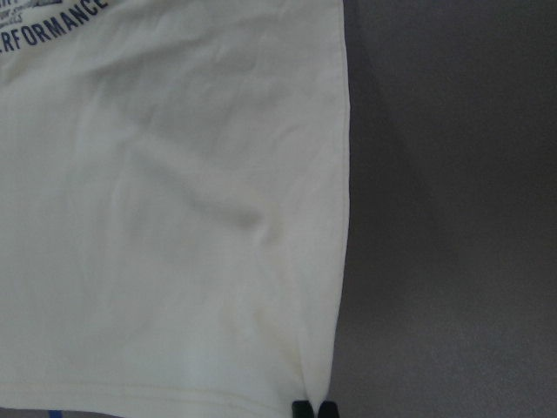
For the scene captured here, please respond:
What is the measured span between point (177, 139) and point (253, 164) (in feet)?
0.150

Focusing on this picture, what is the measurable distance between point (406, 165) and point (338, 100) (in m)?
0.048

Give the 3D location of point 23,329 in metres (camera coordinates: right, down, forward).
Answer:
(-0.165, 0.079, 0.258)

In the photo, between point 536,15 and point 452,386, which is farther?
point 452,386

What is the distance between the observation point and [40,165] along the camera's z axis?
0.239 meters

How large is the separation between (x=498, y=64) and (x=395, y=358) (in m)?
0.163

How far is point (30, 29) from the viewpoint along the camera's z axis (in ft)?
0.748

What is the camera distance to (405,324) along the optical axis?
222 millimetres

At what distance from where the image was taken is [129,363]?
0.799ft

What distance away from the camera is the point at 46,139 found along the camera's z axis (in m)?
0.237

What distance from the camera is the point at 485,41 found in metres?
0.196

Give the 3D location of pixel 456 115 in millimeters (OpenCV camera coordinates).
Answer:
(89, -47, 203)

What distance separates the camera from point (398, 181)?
8.35 inches

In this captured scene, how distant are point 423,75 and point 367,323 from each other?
136 millimetres

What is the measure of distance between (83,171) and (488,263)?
23.1 centimetres

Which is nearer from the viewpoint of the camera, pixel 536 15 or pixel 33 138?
pixel 536 15

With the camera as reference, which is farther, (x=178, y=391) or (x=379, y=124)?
(x=178, y=391)

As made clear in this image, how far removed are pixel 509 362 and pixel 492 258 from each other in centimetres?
5.9

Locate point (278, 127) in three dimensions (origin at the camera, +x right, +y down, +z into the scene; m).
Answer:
(-0.001, -0.043, 0.215)

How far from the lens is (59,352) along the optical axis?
254 mm

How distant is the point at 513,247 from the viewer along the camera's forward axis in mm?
207
